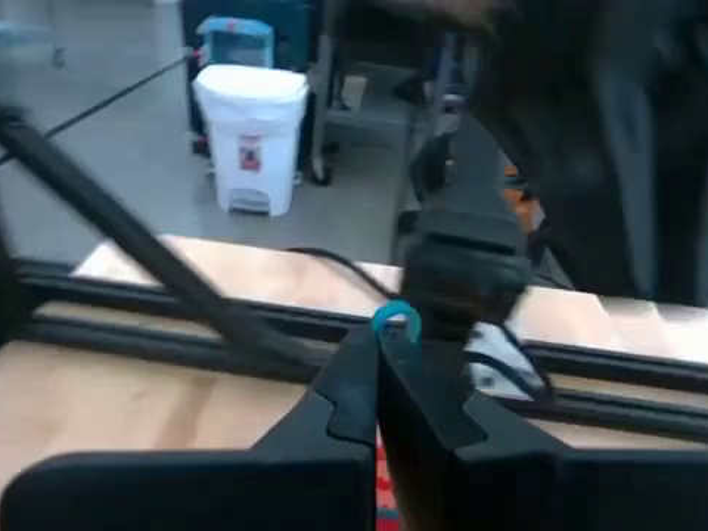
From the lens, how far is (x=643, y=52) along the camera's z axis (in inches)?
4.75

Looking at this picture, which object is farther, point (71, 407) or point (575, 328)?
point (575, 328)

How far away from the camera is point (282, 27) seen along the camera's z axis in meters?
2.039

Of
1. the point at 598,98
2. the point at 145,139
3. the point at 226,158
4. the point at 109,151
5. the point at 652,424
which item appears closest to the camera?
the point at 598,98

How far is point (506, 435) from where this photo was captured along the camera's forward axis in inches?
2.47

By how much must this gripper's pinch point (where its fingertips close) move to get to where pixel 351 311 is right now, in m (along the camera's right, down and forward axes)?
(-0.008, 0.027, 0.363)

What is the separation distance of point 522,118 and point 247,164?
6.577 ft

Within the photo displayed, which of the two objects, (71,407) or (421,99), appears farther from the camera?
(421,99)

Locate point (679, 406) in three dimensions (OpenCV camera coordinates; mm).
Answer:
(264, 115, 400)

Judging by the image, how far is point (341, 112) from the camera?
250.5 centimetres

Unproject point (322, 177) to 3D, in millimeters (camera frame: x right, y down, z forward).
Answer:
(-167, -453, 2468)

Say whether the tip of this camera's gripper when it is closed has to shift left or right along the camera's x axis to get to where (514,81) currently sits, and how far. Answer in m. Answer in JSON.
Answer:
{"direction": "right", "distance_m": 0.040}

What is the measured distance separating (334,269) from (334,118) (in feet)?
6.822

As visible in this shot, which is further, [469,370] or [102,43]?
[102,43]

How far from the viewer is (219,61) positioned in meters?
2.089

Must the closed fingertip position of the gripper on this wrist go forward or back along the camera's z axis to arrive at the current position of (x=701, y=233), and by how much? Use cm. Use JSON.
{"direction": "forward", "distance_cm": 1.8}

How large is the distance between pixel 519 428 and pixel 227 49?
229.6 centimetres

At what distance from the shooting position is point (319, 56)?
7.196ft

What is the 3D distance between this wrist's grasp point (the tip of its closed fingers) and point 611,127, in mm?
81

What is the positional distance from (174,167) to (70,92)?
4.443 ft

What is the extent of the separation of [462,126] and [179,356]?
0.928ft

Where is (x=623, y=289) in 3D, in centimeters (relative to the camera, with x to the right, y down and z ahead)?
(6.8, 0.6, 12.4)

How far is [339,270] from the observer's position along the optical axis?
525 millimetres

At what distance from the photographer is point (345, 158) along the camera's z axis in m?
2.776

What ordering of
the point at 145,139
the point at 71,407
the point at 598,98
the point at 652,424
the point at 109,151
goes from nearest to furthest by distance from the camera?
1. the point at 598,98
2. the point at 71,407
3. the point at 652,424
4. the point at 109,151
5. the point at 145,139

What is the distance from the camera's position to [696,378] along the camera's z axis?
0.427m

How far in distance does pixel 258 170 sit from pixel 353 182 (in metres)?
0.639
